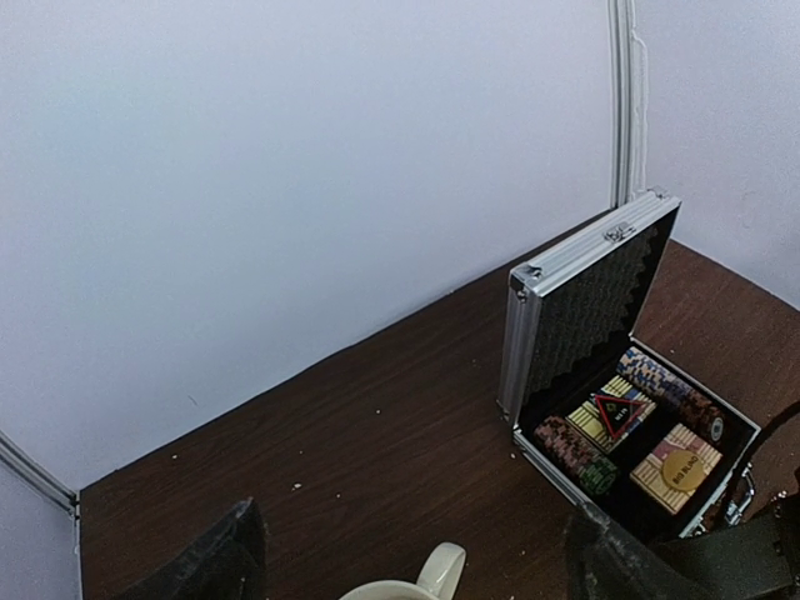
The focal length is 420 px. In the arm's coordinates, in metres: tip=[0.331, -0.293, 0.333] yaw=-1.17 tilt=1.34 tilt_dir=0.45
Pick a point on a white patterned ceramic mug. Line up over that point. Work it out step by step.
White patterned ceramic mug: pixel (440, 575)
Where the gripper would land: below the picture
Error right in the picture: about -0.019 m
Error up in the picture: about 0.046 m
Picture right, in the arm's axes = (cos(yaw), sin(yaw)) = (cos(-1.17), sin(-1.17)) = (0.390, -0.921)
Picture up, in the arm's axes = (-sin(yaw), cos(yaw)) = (0.921, 0.390)
Move = error right * picture right + error up * picture up = -0.019 * (0.390, -0.921) + 0.046 * (0.921, 0.390) = (0.035, 0.035) m
New position = tip + move = (0.331, -0.293) + (0.035, 0.035) = (0.366, -0.258) m
Length of the move = sqrt(0.035^2 + 0.035^2) = 0.049 m
Lined up before moving (within 0.02 m)? 0.049 >= 0.02, so no
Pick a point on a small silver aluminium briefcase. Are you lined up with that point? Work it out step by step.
Small silver aluminium briefcase: pixel (563, 284)
Where the gripper would land: below the picture
Error right in the picture: about 0.093 m
Error up in the picture: about 0.203 m
Picture right, in the arm's axes = (cos(yaw), sin(yaw)) = (cos(-1.17), sin(-1.17)) = (0.390, -0.921)
Picture up, in the arm's axes = (-sin(yaw), cos(yaw)) = (0.921, 0.390)
Move = error right * picture right + error up * picture up = 0.093 * (0.390, -0.921) + 0.203 * (0.921, 0.390) = (0.223, -0.006) m
New position = tip + move = (0.331, -0.293) + (0.223, -0.006) = (0.554, -0.299) m
Length of the move = sqrt(0.223^2 + (-0.006)^2) = 0.223 m
Lined up (within 0.02 m)? 0.223 >= 0.02, so no
